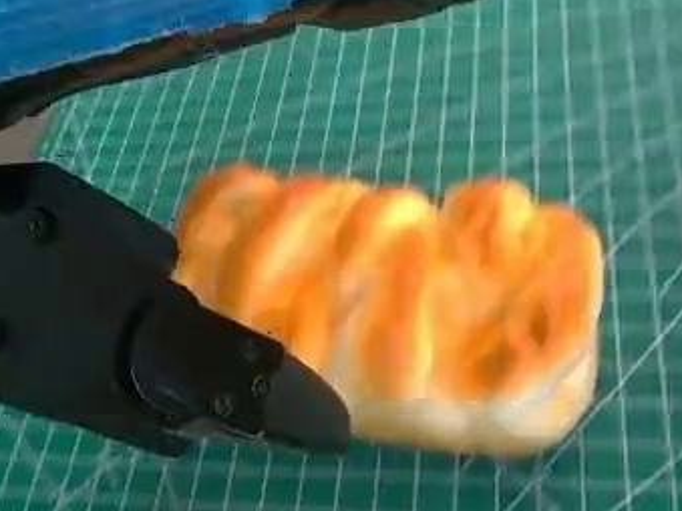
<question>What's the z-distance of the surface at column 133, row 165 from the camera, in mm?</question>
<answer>Around 286 millimetres</answer>
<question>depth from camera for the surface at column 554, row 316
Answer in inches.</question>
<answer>Around 6.9 inches</answer>
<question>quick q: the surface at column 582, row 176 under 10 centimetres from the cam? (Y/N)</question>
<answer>N</answer>
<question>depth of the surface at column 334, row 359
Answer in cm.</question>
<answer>Around 18.2 centimetres</answer>
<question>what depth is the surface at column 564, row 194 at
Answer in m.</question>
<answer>Around 0.233 metres</answer>
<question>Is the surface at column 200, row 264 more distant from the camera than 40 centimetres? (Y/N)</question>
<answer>N</answer>
